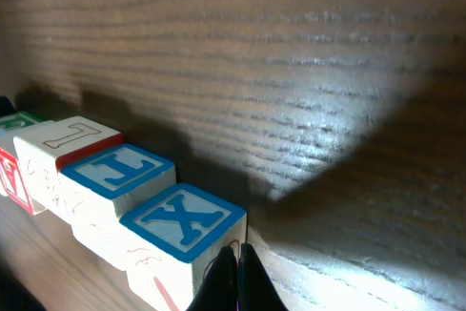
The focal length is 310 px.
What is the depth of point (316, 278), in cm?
9.5
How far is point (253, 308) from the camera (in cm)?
6.1
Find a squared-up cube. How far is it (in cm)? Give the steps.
Location: (187, 222)
Edge pixels: (130, 287), (217, 198)
Span in the image = sqrt((217 - 130)^2 + (287 - 198)^2) = 124 px
True span: about 4.1 cm
Depth = focal length * true span / span in the image = 310 * 4.1 / 124 = 10.2 cm
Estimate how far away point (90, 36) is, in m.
0.12
